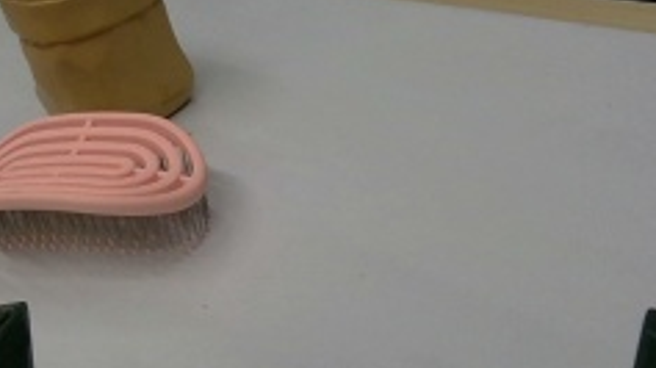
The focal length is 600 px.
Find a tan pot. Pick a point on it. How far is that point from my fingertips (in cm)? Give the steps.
Where the fingertips would meet: pixel (315, 311), depth ≈ 11.2 cm
Tan pot: pixel (103, 53), depth ≈ 29.1 cm
Forward = object depth - fingertip depth = 29.1 - 11.2 = 17.9 cm
Right of the fingertips ≈ -8.8 cm
Down from the fingertips ≈ -11.5 cm
Distance = √(forward² + right² + down²) = √(17.9² + (-8.8)² + (-11.5)²) = 23.0 cm
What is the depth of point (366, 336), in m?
0.21
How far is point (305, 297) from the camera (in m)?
0.23
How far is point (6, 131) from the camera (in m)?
0.35
